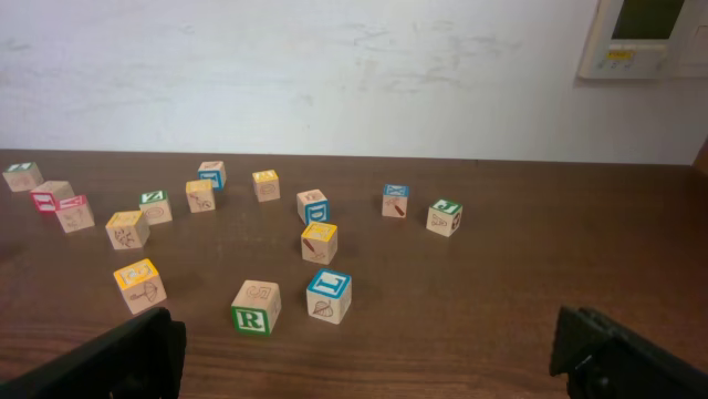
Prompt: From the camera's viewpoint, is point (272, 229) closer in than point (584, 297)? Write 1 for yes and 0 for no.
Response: 0

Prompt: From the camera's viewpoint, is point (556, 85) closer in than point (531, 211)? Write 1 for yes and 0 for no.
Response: 0

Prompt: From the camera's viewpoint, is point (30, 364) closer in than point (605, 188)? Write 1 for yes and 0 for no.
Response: 1

